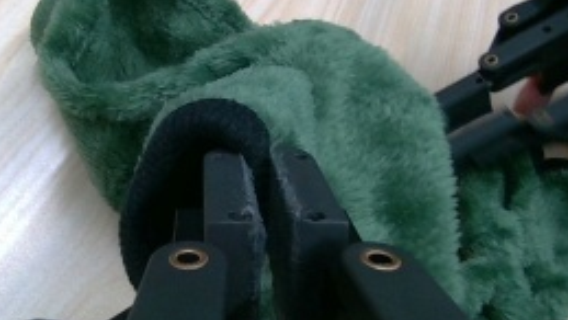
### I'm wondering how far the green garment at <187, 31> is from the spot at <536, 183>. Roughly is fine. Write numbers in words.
seventeen centimetres

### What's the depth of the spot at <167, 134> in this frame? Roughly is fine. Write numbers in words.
ten centimetres

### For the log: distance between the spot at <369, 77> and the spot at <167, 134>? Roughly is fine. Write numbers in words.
nine centimetres

